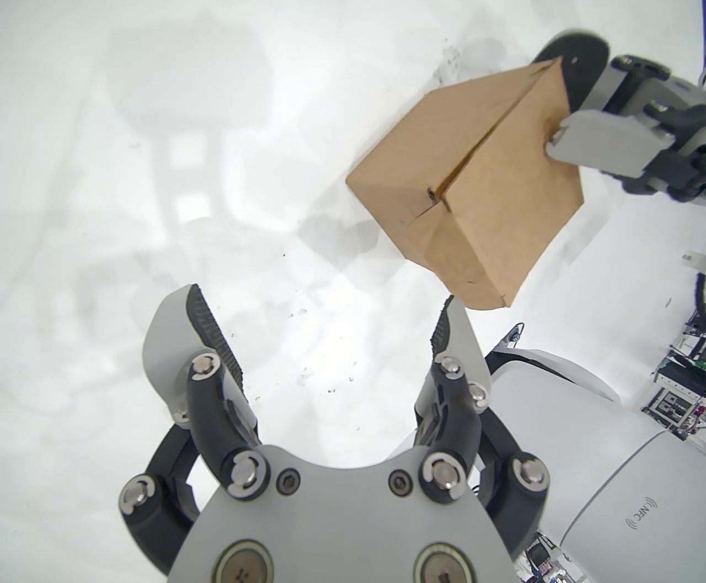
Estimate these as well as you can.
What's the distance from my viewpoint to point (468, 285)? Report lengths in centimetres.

Maybe 14.2 centimetres.

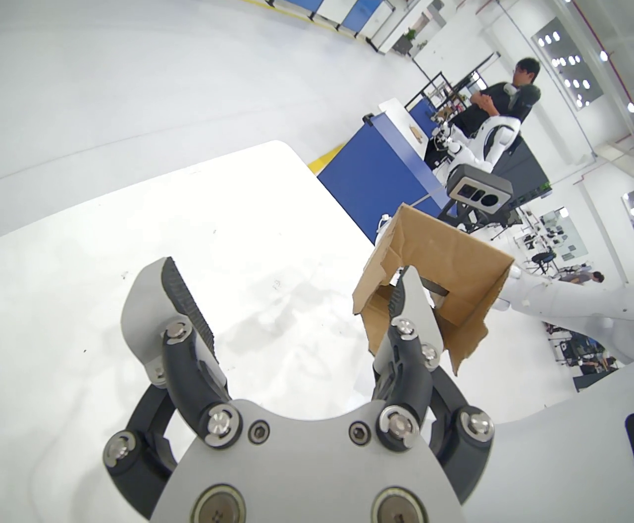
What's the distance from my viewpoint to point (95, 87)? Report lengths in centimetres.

Maybe 119.0 centimetres.

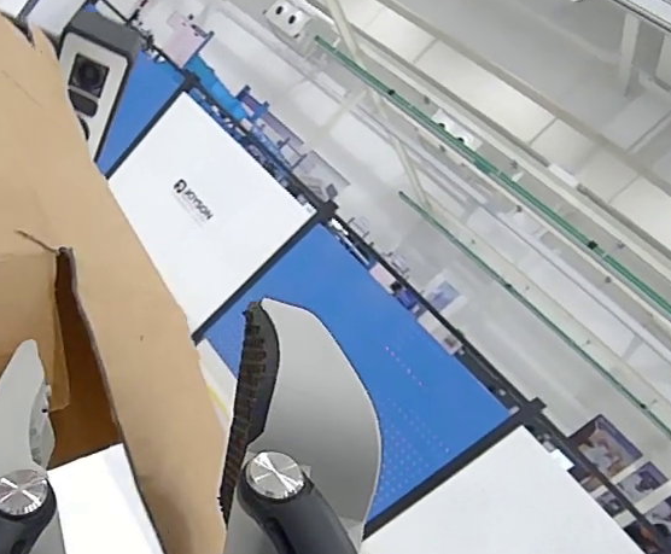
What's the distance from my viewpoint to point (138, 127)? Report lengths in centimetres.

Maybe 342.8 centimetres.

